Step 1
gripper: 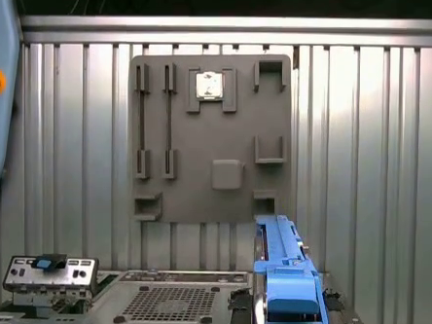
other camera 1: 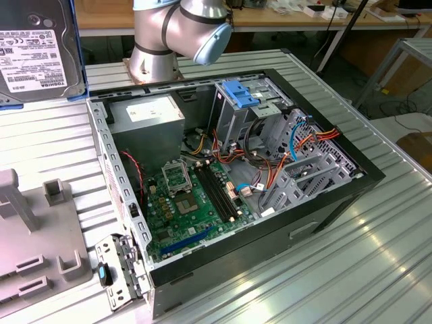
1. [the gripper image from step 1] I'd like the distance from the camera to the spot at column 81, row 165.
about 53.2cm
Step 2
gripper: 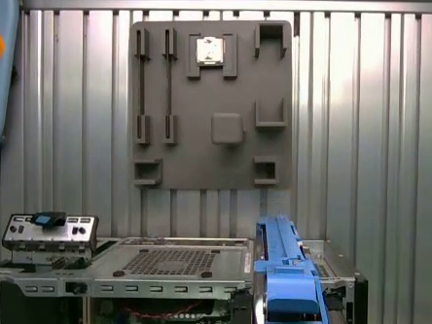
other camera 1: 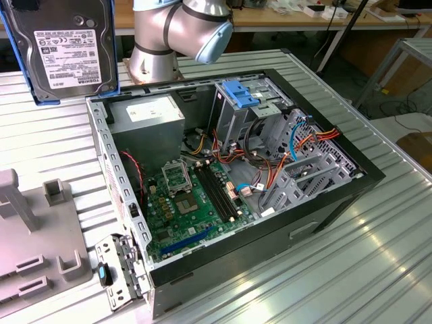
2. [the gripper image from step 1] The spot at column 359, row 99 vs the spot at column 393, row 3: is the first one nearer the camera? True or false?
true
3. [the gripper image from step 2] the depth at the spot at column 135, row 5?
about 51.7cm
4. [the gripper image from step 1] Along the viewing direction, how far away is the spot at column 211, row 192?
about 50.7cm
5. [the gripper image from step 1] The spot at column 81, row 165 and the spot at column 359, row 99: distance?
about 38.1cm
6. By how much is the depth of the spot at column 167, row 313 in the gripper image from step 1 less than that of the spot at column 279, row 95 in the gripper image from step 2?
11.7cm
